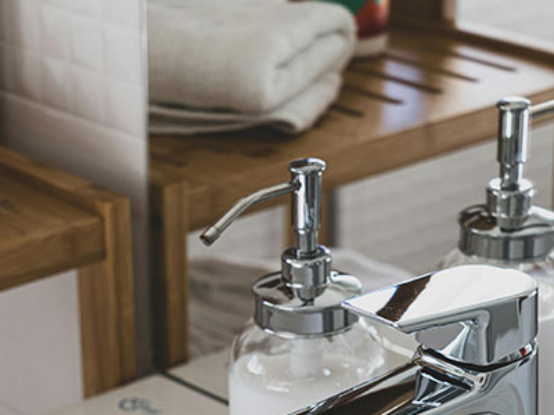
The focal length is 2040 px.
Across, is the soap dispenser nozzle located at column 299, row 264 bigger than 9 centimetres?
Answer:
no
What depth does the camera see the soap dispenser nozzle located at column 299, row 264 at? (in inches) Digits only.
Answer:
35.5
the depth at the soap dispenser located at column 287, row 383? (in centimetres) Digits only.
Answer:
92.8
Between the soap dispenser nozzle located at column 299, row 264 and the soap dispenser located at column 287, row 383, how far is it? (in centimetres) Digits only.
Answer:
5.9
